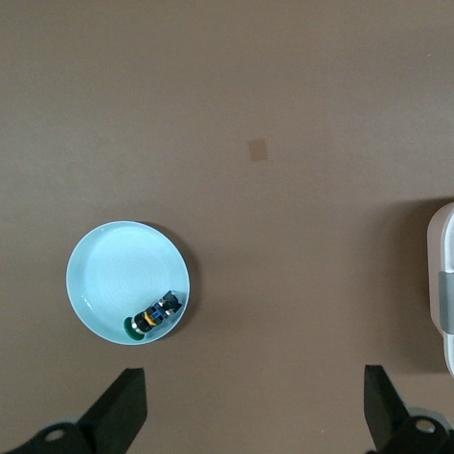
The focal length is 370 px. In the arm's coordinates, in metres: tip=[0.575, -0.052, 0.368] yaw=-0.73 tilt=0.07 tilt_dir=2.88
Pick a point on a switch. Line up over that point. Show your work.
Switch: pixel (156, 315)
Spot straight below the gripper: (290, 245)
Offset right in the picture ≈ -0.188 m
Offset up in the picture ≈ -0.093 m
Picture right, in the arm's axes = (cos(yaw), sin(yaw)) = (cos(-0.73), sin(-0.73)) = (0.745, -0.667)
Picture up, in the arm's axes = (-sin(yaw), cos(yaw)) = (0.667, 0.745)
Move = offset right * picture right + offset up * picture up = -0.188 * (0.745, -0.667) + (-0.093) * (0.667, 0.745) = (-0.202, 0.056) m
New position = tip + move = (0.575, -0.052) + (-0.202, 0.056) = (0.373, 0.004) m
Length of the move = sqrt((-0.202)^2 + 0.056^2) = 0.210 m
Lined up before the move (within 0.02 m)? 0.210 >= 0.02, so no
